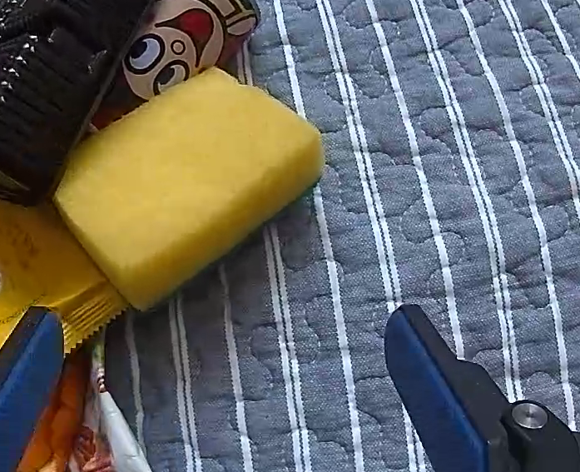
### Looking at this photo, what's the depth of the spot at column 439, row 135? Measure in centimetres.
20 cm

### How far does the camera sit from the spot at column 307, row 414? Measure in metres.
0.19 m

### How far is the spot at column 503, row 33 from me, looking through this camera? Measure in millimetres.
206 mm

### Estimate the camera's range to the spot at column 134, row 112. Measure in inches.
7 in

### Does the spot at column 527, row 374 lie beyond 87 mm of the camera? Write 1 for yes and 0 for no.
1

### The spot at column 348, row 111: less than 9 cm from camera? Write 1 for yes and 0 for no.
0

